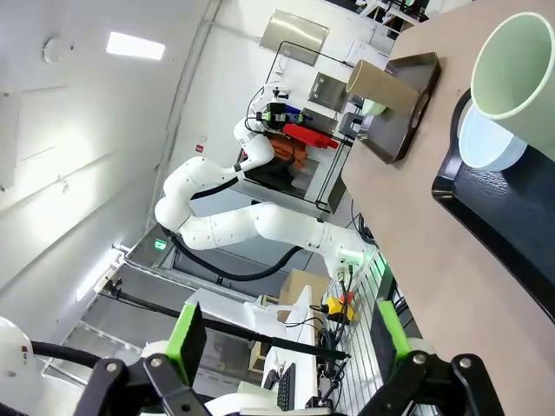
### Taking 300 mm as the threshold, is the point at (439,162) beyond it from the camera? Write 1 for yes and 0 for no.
1

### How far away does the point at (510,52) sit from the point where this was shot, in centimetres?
17.3 cm

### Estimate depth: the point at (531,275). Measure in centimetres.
23.1 cm

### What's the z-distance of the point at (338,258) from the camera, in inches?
39.7 in

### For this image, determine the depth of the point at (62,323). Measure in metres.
2.517 m

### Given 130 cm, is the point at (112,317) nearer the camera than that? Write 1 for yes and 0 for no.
0

